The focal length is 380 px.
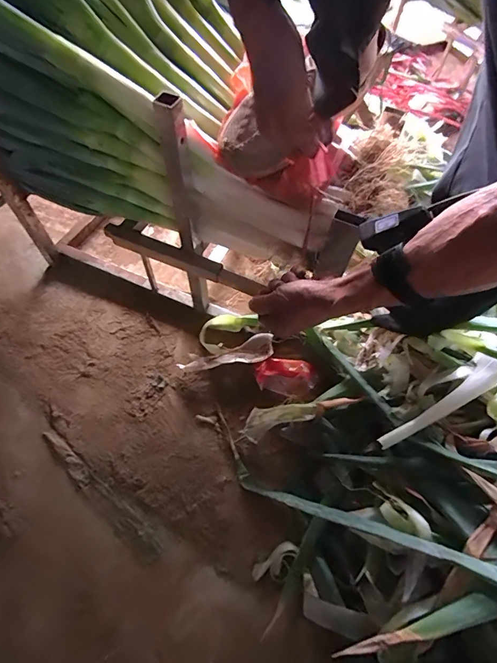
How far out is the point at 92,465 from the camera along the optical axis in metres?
0.644

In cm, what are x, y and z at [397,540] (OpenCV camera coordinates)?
(18.7, 26.1, 46.6)

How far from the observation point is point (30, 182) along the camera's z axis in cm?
65.4

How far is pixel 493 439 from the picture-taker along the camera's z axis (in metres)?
0.518

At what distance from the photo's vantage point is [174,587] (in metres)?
0.559

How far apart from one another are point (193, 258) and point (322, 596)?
527mm

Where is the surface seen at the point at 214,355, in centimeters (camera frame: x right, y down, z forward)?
(-6.2, 4.5, 71.5)

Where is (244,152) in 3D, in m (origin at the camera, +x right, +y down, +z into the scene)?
(-0.004, -0.226, 0.468)

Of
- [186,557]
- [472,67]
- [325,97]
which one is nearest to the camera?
[325,97]

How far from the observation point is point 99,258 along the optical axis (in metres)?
0.843

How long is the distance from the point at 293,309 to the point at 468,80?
47.98 inches

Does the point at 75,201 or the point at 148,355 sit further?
the point at 148,355

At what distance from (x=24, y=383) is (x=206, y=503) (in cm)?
39.8

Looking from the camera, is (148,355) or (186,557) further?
(148,355)

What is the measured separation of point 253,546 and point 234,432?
0.176 meters

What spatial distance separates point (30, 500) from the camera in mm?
619

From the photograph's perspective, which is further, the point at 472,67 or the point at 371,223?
the point at 472,67

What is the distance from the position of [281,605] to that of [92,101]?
2.332 ft

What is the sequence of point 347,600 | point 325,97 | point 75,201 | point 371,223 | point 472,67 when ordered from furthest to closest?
point 472,67, point 75,201, point 347,600, point 371,223, point 325,97

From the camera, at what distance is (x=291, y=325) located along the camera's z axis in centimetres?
45.3

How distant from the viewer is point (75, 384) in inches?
28.15

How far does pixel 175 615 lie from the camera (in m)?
0.543

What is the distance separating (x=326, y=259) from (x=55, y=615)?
0.601 meters
